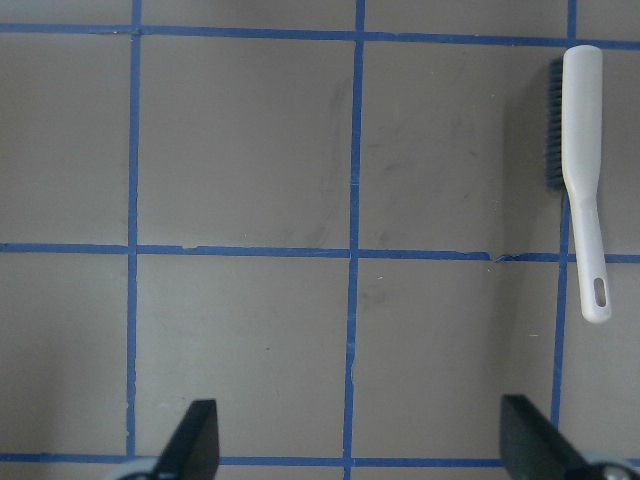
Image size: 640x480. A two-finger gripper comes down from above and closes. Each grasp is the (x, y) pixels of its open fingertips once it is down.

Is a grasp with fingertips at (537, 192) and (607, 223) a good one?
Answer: Yes

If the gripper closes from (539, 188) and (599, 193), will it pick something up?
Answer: Yes

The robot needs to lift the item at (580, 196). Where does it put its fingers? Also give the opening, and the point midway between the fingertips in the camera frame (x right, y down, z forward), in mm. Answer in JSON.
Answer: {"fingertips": [[535, 180], [602, 182]], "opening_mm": 72, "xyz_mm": [262, -63, 489]}

